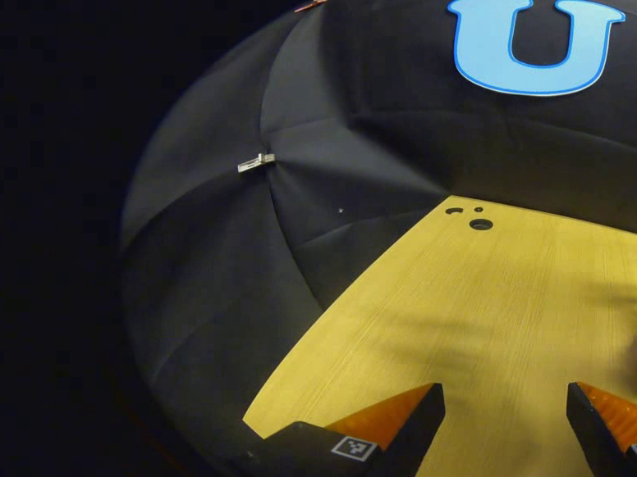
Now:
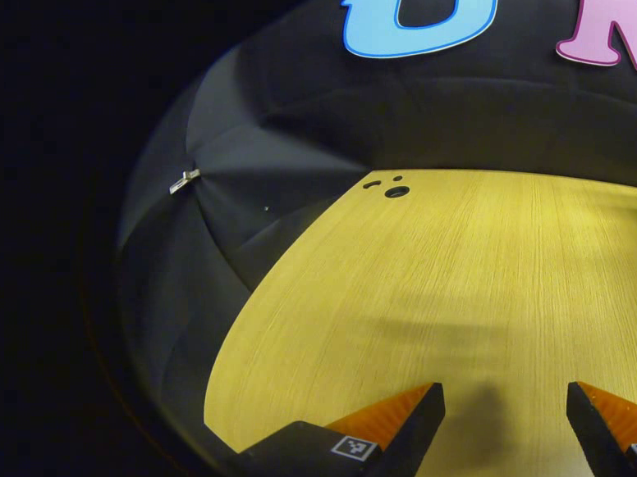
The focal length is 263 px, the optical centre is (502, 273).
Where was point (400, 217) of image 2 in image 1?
[490, 251]
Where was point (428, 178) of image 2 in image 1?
[509, 215]
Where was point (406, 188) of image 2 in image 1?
[489, 222]
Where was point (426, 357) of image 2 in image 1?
[522, 383]
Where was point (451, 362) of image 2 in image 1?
[543, 388]
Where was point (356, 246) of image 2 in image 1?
[449, 272]
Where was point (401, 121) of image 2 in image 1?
[497, 157]
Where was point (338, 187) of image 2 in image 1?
[417, 205]
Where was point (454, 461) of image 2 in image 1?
[539, 466]
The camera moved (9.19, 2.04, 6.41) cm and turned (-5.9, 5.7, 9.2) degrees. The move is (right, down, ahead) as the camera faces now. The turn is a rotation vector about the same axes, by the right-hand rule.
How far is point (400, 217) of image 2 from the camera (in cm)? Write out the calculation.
Same point in image 1: (490, 251)
Lens distortion: too large to triangulate
Depth ≈ 42.9 cm
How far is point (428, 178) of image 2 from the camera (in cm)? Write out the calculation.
Same point in image 1: (509, 215)
Lens distortion: too large to triangulate
Depth ≈ 54.4 cm
